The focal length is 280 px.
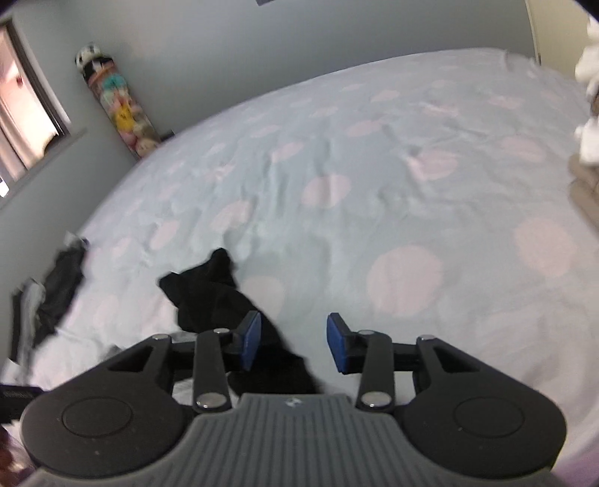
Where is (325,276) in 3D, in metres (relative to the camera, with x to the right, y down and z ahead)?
(0.030, 0.021, 0.267)

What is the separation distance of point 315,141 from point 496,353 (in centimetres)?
44.4

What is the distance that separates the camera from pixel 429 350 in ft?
0.261

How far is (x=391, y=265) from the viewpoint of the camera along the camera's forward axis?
246mm

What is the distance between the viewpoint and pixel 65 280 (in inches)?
19.78

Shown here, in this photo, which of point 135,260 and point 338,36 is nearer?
point 135,260

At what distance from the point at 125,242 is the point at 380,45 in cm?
171.4

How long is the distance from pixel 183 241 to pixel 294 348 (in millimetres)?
277

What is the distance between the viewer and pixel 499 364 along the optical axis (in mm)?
146

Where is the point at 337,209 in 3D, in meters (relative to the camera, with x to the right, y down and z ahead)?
(0.051, -0.053, 0.328)

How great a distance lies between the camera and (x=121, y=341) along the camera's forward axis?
0.318 m

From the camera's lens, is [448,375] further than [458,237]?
No

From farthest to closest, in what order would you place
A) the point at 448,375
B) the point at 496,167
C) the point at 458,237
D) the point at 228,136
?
the point at 228,136 > the point at 496,167 > the point at 458,237 > the point at 448,375

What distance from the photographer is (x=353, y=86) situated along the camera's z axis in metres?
0.681

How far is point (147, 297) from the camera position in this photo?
0.359 metres

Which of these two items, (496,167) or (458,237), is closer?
(458,237)

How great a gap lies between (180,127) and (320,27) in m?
1.256

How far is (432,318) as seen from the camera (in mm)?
196

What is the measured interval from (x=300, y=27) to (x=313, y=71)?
315 mm

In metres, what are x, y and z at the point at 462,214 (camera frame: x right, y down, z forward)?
(0.172, -0.041, 0.248)

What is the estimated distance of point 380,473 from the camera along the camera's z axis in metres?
0.035

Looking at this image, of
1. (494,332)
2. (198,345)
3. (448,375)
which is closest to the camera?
(448,375)

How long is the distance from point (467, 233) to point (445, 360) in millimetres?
202
